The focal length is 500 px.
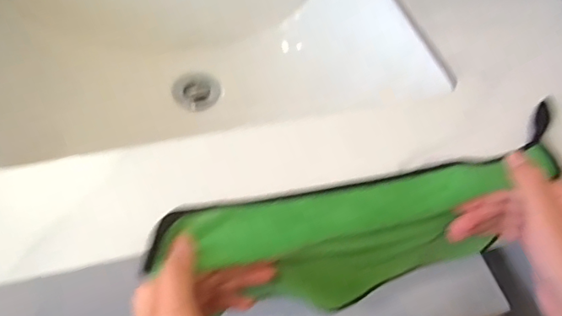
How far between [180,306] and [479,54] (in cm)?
36.4

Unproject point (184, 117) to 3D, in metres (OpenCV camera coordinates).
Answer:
(-0.124, -0.052, 0.633)

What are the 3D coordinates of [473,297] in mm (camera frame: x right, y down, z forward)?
(310, 225, 808)

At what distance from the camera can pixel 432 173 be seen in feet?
1.23

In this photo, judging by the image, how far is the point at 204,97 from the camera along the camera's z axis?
2.098 feet

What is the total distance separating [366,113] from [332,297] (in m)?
0.17

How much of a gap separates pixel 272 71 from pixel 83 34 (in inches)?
9.11

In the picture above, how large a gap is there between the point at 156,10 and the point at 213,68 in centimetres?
9.9

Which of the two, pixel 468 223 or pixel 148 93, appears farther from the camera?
pixel 148 93

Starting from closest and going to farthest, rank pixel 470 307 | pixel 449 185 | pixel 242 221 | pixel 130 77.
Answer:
pixel 242 221 < pixel 449 185 < pixel 130 77 < pixel 470 307

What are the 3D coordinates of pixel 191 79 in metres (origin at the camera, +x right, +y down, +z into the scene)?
(-0.115, -0.101, 0.636)

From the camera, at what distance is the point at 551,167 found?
37.2 cm

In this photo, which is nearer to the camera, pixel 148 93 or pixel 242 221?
pixel 242 221

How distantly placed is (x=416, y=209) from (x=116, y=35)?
417 millimetres

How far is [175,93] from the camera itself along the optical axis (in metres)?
0.63

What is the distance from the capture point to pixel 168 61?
62.2cm

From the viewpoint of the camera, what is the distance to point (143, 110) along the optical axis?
60.9cm

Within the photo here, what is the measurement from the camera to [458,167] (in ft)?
1.24

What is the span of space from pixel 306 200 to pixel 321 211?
0.042ft

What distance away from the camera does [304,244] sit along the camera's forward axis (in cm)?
34.7

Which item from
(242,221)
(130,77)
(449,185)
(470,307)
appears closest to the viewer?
(242,221)

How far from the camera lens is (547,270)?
35.0 centimetres
